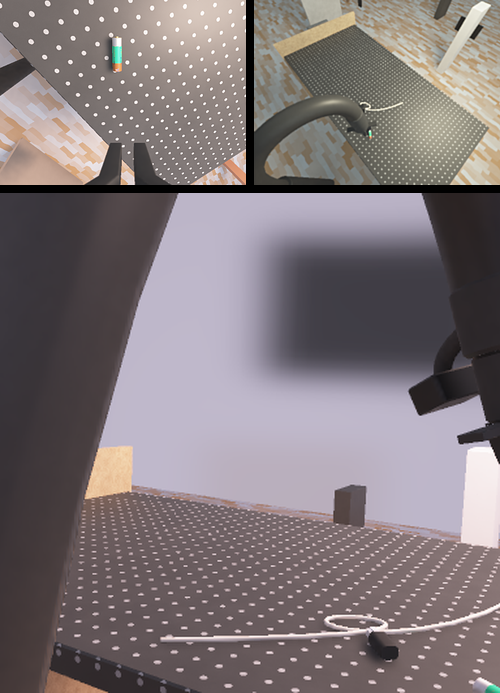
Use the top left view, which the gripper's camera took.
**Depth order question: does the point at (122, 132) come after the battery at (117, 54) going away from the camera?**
Yes

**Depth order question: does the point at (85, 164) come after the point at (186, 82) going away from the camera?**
Yes

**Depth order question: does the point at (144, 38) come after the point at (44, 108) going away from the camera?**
No

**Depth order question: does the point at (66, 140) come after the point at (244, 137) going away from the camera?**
Yes

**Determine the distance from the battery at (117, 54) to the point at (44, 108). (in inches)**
Straight line: 43.4 inches.

